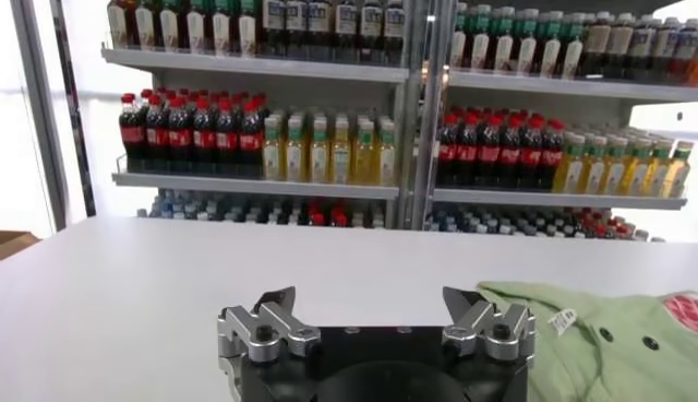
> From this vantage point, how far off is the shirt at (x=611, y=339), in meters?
0.367 meters or so.
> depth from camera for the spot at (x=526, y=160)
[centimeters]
Maybe 115.6 centimeters.
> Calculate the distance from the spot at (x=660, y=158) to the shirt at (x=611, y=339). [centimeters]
Roughly 115.1 centimeters in a straight line.
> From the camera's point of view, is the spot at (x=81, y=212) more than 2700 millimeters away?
no
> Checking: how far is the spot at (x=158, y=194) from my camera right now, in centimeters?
I'd say 136.2 centimeters.
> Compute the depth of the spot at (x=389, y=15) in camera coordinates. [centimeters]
It's 104.7 centimeters away.
